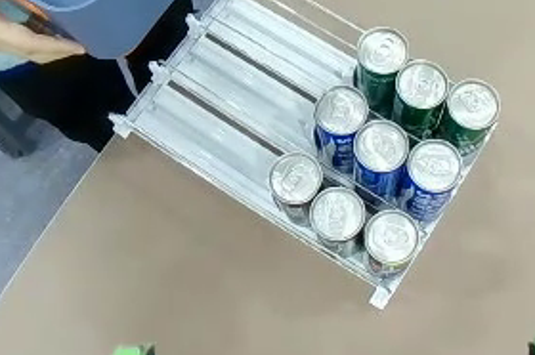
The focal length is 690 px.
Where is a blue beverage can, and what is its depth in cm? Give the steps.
Pixel: (432, 168)
Edges: (405, 172), (454, 189)
Span in pixels = √((454 - 405)² + (189 - 172)²) = 52 px
Actual span ≈ 4.8 cm
Depth = focal length · actual span / span in pixels = 690 · 4.8 / 52 = 63.7 cm
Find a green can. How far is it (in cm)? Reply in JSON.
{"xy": [383, 50], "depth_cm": 67.0}
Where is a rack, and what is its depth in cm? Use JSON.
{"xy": [224, 107], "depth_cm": 80.0}
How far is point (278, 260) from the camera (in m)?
0.748
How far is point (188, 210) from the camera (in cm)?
76.5
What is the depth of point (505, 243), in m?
0.751
